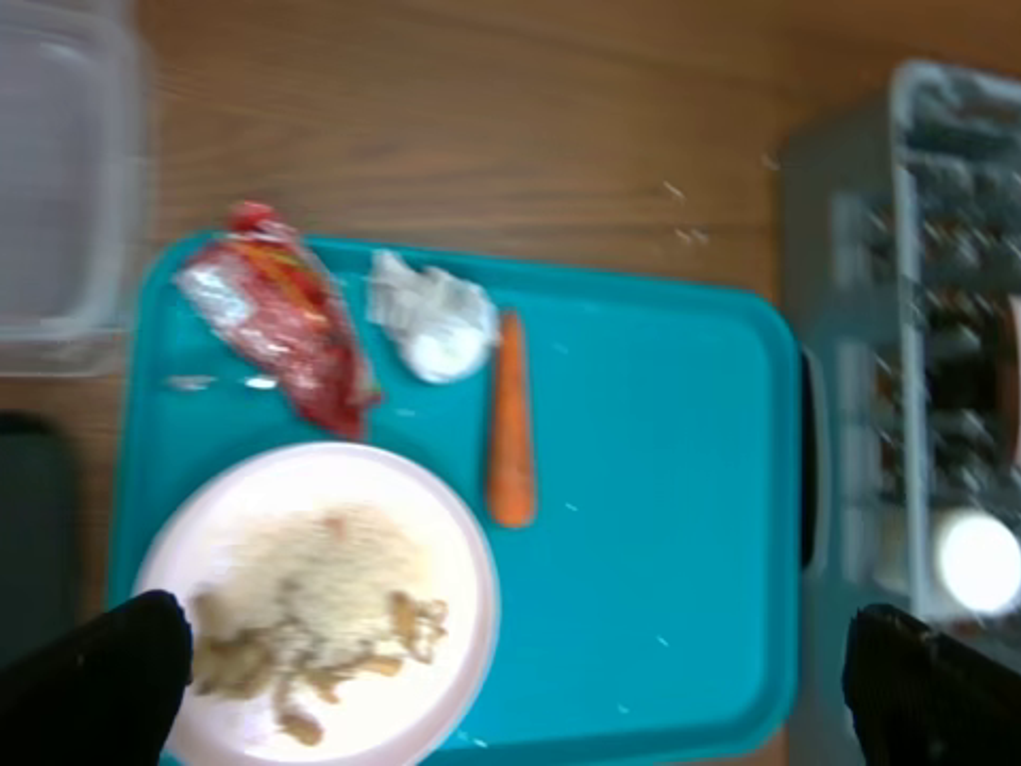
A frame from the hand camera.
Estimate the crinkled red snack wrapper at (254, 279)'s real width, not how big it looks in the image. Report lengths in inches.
2.3 inches
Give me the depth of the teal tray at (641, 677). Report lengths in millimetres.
440 millimetres
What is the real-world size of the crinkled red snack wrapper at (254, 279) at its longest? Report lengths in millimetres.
118 millimetres
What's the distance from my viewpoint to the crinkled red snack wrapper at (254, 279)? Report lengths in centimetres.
36.8 centimetres
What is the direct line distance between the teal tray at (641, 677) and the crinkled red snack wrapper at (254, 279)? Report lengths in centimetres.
33.5 centimetres
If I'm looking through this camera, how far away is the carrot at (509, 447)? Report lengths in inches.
15.7 inches
